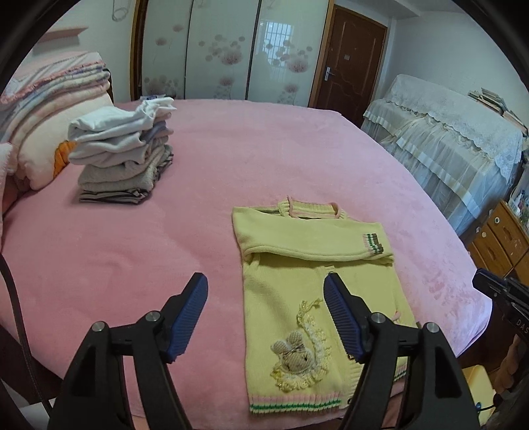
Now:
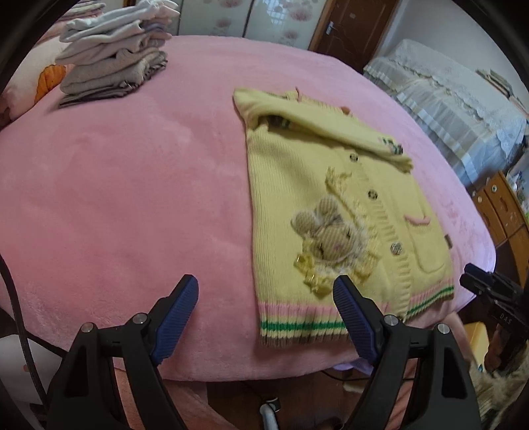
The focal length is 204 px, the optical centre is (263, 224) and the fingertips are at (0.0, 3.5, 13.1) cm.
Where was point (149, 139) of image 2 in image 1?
[169, 273]
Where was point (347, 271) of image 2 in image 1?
[307, 376]
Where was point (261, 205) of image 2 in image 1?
[251, 337]
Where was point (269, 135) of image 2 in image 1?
[260, 271]
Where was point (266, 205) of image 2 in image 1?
[254, 337]
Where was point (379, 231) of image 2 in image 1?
[332, 350]
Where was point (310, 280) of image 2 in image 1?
[279, 384]
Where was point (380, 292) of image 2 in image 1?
[331, 387]
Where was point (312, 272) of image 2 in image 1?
[281, 380]
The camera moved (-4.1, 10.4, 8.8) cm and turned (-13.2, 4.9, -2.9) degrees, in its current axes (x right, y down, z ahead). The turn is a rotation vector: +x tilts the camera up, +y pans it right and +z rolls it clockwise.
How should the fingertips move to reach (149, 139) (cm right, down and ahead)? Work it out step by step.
In image 1: (169, 273)
Lens distortion: too large to triangulate
Depth by eye ≈ 20.2 cm
Right of the camera ≈ -13.7 cm
Down from the camera ≈ -10.2 cm
Offset = (right, down, depth) - fingertips = (-13.7, -10.2, 20.2) - (0.0, 3.5, 13.1) = (-13.7, -13.7, 7.1) cm
Between the fingers? no
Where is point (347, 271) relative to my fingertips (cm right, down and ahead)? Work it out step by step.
In image 1: (307, 376)
Lens distortion: noticeable, but triangulation still works here
With the camera's turn undone = (307, 376) rotated by (13.2, -4.9, 2.9) degrees = (279, 313)
Shift in x = 279 - 347 = -68 px
Pixels from centre = 279 - 263 = 16 px
Depth = (focal length · move right - pixels from centre · move ahead) / shift = (204 · (-4.1) - 16 · 8.8) / (-68) = (-836.4 - 140.8) / (-68) = -977.2 / (-68) = 14.4 cm
Right of the camera ≈ 6.4 cm
Down from the camera ≈ 3.6 cm
Offset = (right, down, depth) - fingertips = (6.4, 3.6, 14.4) - (0.0, 3.5, 13.1) = (6.4, 0.1, 1.3) cm
Between the fingers? no
